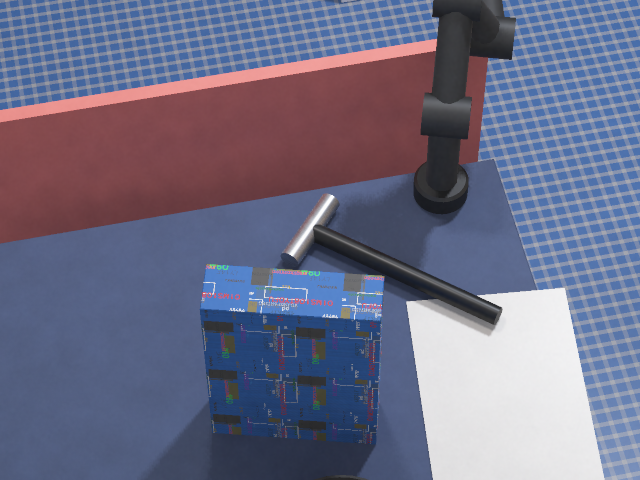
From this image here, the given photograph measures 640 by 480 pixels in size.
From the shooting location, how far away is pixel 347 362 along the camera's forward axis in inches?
87.47

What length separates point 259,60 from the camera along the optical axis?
154.46 inches

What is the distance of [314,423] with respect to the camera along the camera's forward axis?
7.688 feet

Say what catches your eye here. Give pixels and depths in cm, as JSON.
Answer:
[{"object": "box", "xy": [293, 352], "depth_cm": 221.4}]

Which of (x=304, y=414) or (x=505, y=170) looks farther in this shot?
(x=505, y=170)

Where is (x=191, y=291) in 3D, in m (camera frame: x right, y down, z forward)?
(-0.166, 0.067, 2.505)

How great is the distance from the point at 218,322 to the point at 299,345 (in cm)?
9.8

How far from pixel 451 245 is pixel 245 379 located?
1.340 feet

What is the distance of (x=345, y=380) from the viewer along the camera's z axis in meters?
2.255

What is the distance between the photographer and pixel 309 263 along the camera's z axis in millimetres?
2530

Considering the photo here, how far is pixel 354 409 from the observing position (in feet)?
7.571

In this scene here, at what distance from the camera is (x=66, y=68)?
3.914 m

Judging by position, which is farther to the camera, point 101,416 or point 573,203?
point 573,203

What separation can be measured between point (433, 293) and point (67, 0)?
1773 millimetres

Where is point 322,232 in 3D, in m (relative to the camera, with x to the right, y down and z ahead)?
(0.003, -0.010, 2.525)

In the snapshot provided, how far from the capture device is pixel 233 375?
2267 millimetres

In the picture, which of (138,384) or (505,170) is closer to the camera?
(138,384)

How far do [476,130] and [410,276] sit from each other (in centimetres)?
33.2
